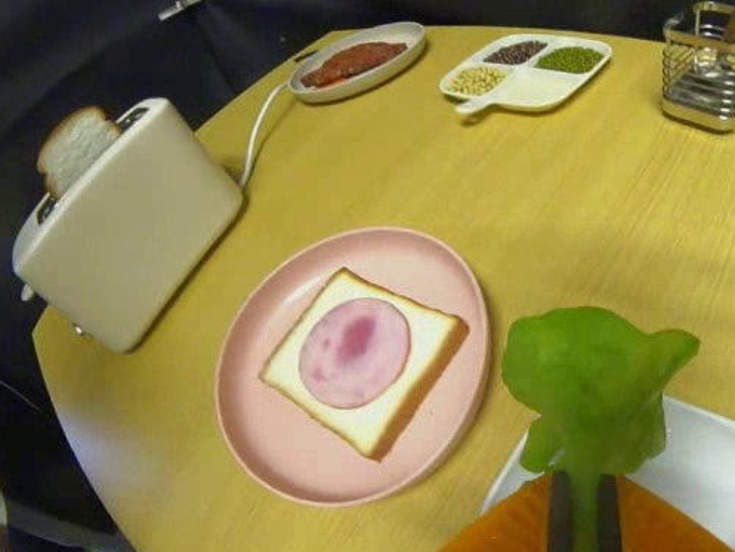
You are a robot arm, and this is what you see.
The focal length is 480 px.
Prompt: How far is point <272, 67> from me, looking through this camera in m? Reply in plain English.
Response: It's about 1.087 m away.

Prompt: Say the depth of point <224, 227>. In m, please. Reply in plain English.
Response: That's 0.503 m.

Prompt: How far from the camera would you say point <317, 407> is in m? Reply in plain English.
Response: The camera is 0.291 m from point <317, 407>.

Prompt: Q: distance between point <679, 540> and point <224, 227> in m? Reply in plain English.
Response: Just about 0.495 m.

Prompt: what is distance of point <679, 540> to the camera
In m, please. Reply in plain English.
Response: 0.081 m from the camera.

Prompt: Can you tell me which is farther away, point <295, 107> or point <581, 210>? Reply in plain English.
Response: Point <295, 107> is the farther one.

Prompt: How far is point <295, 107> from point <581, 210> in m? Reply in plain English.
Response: Best guess: 0.476 m.

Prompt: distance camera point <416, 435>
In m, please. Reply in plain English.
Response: About 0.263 m from the camera.

